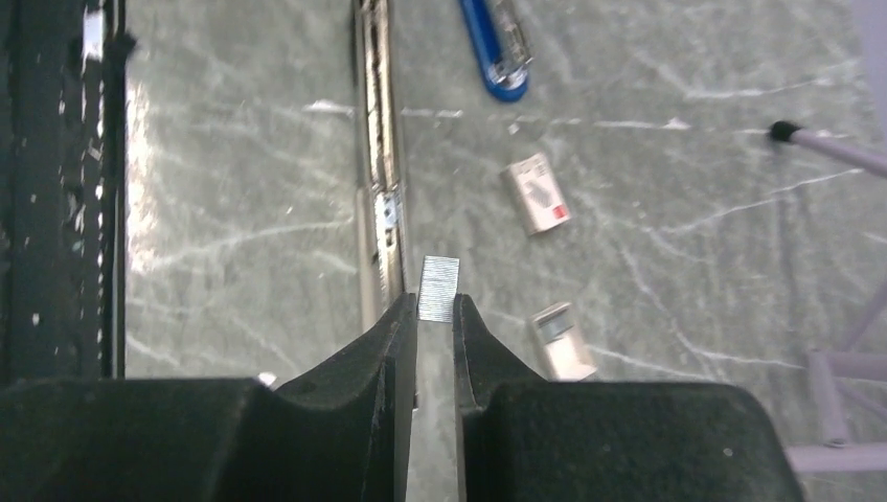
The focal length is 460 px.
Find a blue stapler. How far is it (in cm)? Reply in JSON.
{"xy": [500, 44], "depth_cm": 33.3}
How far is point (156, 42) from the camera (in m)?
0.277
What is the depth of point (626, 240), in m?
0.367
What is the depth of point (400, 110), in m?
0.316
